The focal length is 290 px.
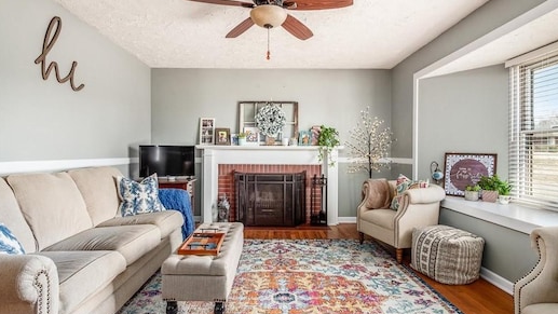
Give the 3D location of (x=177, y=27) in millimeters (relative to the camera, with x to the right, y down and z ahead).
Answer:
(-1115, -1414, 3150)

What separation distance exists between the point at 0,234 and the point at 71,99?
177cm

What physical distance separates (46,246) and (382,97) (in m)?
4.69

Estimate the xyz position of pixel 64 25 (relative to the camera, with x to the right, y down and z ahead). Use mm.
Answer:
(-2058, -1259, 2716)

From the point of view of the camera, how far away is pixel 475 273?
2.68m

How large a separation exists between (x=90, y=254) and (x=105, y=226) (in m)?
0.88

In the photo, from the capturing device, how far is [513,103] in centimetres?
312

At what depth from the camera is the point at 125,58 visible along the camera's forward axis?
391cm

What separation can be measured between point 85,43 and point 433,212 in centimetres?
418

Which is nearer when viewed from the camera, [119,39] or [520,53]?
[520,53]

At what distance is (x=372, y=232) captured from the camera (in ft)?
11.3

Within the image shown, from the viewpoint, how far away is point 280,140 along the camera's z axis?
476cm

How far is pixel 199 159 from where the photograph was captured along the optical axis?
4781 mm

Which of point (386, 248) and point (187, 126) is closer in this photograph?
point (386, 248)

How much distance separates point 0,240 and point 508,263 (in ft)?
11.8

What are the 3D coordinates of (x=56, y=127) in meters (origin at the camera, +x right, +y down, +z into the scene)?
(-2.10, -0.28, 2.67)

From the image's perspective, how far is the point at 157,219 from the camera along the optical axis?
106 inches

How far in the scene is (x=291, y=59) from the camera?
14.1ft

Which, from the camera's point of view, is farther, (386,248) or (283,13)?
(386,248)

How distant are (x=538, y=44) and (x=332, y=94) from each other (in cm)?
257

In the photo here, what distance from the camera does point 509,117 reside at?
3143mm

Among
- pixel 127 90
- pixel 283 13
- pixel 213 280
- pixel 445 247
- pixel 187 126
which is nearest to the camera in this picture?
pixel 213 280

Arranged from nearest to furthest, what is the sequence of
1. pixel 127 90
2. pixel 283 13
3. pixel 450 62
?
pixel 283 13
pixel 450 62
pixel 127 90
